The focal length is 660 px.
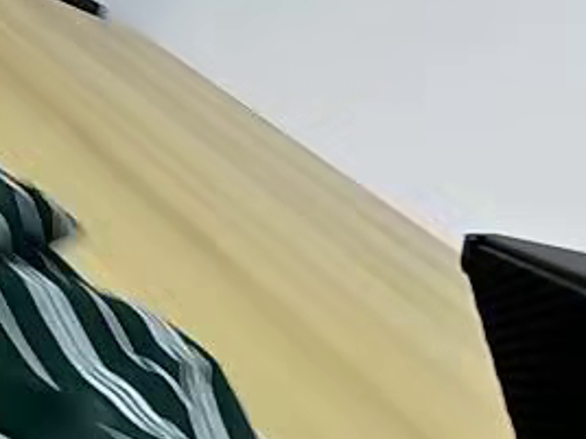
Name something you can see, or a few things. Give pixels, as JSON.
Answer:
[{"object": "shirt", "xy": [22, 365]}]

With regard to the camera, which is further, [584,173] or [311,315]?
[584,173]

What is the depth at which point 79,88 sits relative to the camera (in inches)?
22.94

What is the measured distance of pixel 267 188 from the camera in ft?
2.032

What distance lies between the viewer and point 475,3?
0.719m

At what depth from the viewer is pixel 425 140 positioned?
758mm

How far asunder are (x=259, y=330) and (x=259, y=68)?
55.7 cm

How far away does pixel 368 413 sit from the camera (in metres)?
0.368

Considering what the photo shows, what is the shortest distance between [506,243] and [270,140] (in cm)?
71.2

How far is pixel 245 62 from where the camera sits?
0.880 metres

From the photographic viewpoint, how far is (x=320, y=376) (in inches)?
14.72

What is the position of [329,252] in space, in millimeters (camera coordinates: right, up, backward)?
(29, -27, -551)

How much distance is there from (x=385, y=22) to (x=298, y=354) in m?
0.510

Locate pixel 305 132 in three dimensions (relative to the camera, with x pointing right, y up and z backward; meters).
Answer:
(0.014, 0.111, -0.841)

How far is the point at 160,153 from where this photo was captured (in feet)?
1.788

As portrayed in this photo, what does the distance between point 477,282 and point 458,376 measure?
0.395 metres
